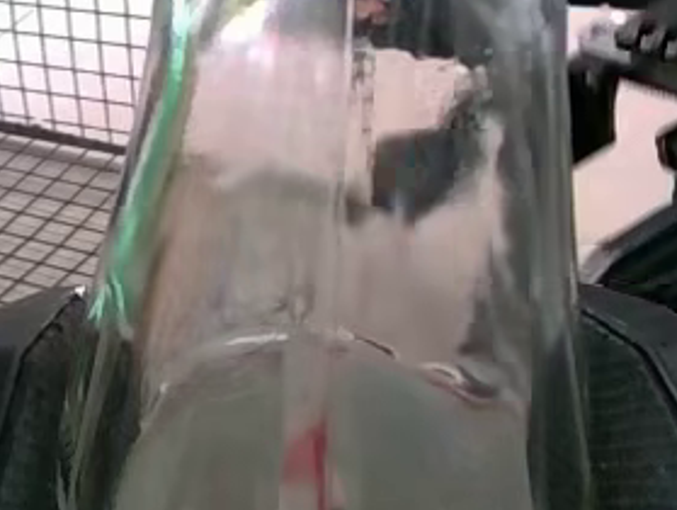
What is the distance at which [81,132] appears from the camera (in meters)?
0.376

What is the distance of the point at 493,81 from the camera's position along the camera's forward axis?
0.239ft

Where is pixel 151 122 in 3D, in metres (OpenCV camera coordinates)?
(-0.015, -0.010, 0.074)

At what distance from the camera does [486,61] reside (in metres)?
0.072

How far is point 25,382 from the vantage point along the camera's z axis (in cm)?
7.2

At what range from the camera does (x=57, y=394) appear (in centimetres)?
7.5

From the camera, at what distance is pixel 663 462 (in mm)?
72

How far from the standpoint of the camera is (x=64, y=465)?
0.074 m

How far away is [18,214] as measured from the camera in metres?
0.329

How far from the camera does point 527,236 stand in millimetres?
73
